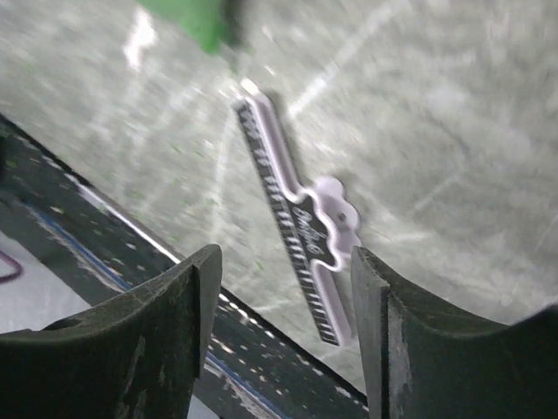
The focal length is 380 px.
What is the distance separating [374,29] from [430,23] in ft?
0.078

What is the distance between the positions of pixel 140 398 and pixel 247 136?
152 mm

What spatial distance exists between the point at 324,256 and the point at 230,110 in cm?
9.6

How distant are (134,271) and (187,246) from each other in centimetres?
6.9

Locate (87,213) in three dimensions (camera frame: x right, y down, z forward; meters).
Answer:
(-0.156, 0.004, 0.321)

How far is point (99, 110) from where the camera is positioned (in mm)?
273

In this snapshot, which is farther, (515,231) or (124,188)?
(124,188)

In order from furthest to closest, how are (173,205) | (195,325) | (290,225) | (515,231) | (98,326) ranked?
(173,205), (290,225), (515,231), (195,325), (98,326)

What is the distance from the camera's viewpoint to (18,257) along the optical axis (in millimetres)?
404

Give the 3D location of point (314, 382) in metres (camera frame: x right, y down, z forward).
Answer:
(0.024, 0.114, 0.252)

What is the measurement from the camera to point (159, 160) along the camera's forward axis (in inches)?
10.20

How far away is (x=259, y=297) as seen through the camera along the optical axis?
0.253 metres

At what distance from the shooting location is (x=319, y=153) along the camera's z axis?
0.197 meters

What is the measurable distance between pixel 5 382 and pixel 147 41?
0.731 ft

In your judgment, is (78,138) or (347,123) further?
(78,138)

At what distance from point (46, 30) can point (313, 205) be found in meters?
0.232

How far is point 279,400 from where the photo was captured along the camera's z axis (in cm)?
27.6

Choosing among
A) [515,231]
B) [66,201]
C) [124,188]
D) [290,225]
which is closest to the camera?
[515,231]

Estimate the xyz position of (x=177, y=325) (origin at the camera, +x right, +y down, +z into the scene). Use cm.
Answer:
(-2.6, 3.0, 10.1)

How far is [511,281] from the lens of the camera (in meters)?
0.168

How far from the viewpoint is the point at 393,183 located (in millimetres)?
182

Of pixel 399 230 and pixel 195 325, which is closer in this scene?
pixel 195 325

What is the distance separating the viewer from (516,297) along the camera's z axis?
0.555 feet
